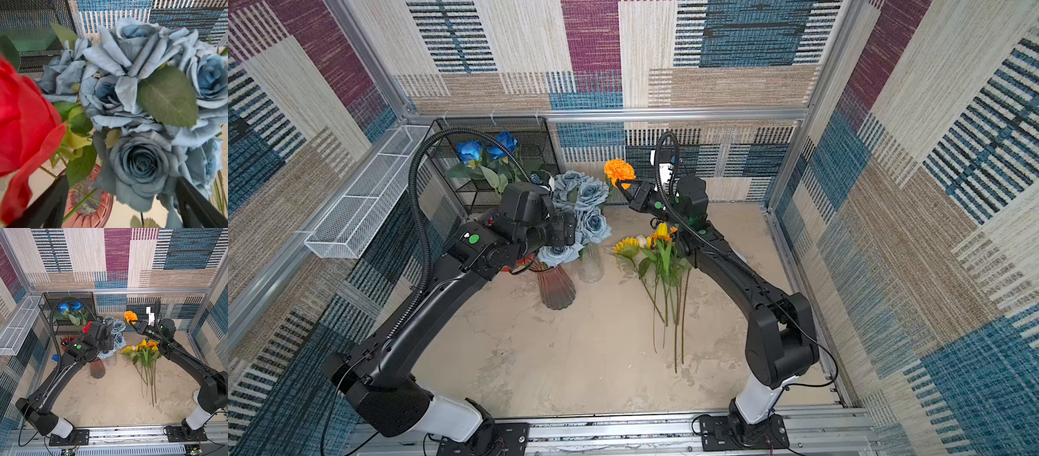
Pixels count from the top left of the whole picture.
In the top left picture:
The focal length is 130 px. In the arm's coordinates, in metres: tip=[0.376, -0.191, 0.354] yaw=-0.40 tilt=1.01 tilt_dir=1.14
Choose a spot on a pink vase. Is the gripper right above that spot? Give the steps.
Pink vase: pixel (105, 209)
Going straight down, the gripper lands at: (119, 190)
Error right in the image ≈ -0.024 m
Error up in the image ≈ -0.026 m
Image right, in the arm's axes = (cos(yaw), sin(yaw)) = (cos(-0.40), sin(-0.40)) = (0.921, -0.389)
Image up, in the arm's axes = (-sin(yaw), cos(yaw)) = (0.389, 0.921)
Move = error right · image right + error up · image up = -0.024 · (0.921, -0.389) + (-0.026) · (0.389, 0.921) = (-0.032, -0.015) m
Goal = tip + move = (0.376, -0.191) + (-0.032, -0.015) = (0.344, -0.206) m
Distance to move = √((-0.032)² + (-0.015)²) = 0.035 m
Lined up (within 0.02 m)? 0.035 ≥ 0.02, so no
